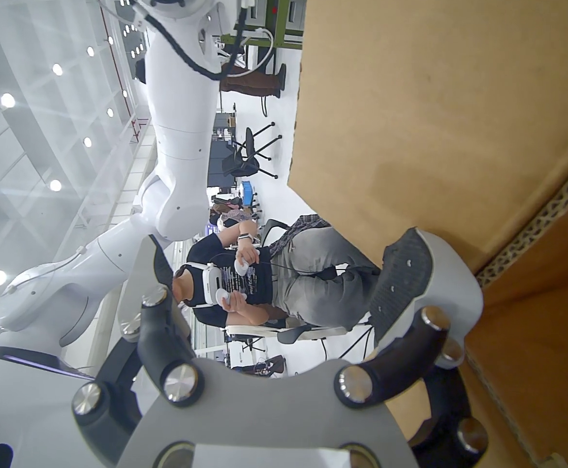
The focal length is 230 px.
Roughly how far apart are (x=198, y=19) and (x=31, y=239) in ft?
17.14

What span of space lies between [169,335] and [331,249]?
2.736 feet

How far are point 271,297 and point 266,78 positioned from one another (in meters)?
2.46

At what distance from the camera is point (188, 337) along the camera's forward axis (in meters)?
0.08

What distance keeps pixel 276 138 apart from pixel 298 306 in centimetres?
258.5

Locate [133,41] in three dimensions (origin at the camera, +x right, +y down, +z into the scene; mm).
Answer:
(-3511, -4480, 4815)

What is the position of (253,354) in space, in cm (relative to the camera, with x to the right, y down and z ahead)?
(-54.7, 212.6, 411.9)

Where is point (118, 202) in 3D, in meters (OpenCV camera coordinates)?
(-3.921, -0.755, 5.307)

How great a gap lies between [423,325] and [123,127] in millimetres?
7320

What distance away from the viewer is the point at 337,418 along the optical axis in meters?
0.05

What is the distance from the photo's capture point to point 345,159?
14.8 cm

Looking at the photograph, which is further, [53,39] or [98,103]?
[98,103]

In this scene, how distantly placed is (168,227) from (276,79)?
9.064ft

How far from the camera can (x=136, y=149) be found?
18.923 ft

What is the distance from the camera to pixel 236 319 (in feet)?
3.48

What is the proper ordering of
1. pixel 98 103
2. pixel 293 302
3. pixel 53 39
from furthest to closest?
pixel 98 103 → pixel 53 39 → pixel 293 302

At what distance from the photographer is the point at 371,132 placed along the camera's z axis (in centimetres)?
12.5

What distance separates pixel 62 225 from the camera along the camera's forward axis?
4066 millimetres

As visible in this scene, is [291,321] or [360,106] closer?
[360,106]

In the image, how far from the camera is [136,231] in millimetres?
383

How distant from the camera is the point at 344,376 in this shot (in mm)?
56

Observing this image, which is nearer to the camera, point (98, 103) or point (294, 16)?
point (294, 16)

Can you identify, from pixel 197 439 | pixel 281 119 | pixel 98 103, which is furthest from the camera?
pixel 98 103
